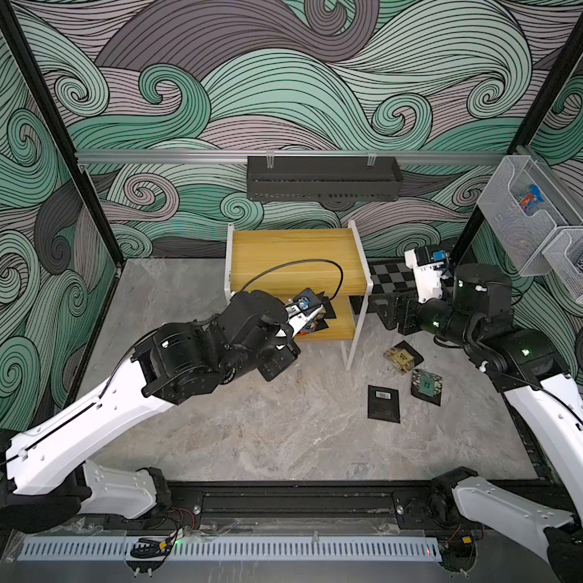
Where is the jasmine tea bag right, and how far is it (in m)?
(427, 386), 0.929 m
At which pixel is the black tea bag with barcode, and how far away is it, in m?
(383, 403), 0.904 m
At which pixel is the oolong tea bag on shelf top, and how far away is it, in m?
(400, 359), 0.976 m
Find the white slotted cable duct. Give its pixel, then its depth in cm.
(338, 546), 71.0 cm
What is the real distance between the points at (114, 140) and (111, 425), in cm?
82.9
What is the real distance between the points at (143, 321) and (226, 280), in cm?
48.9
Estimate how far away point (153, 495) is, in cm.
62.2
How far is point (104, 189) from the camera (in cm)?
107.7
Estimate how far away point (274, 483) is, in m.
0.79
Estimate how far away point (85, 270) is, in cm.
107.1
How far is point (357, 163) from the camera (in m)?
0.97
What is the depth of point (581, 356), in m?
0.78
